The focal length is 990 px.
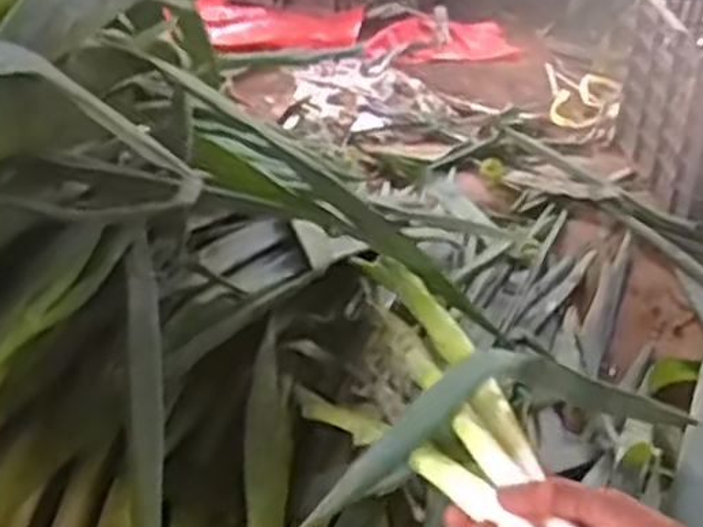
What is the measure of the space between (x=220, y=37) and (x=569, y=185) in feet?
2.274

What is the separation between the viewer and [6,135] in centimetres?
68.6

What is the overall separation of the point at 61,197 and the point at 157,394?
0.161m

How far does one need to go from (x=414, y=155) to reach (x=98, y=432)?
0.801 meters

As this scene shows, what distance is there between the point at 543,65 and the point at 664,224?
1.551 ft

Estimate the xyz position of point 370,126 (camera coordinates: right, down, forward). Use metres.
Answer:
(0.033, -0.211, 1.518)

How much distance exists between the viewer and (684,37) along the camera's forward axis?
125.8 centimetres

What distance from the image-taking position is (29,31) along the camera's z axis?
0.675 meters

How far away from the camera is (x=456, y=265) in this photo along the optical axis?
117.7 centimetres

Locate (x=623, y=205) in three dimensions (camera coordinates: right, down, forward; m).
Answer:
(0.377, -0.080, 1.330)

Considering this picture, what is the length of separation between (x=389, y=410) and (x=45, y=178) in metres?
0.329

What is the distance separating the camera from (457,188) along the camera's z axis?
1.384m

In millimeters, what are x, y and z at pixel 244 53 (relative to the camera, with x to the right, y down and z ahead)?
(-171, -348, 1655)

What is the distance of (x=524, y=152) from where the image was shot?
1.449 meters

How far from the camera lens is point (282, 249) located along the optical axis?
0.940m

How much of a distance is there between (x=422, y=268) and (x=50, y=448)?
330mm

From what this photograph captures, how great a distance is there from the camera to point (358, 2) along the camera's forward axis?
1.793m

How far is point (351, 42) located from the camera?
170.0 centimetres
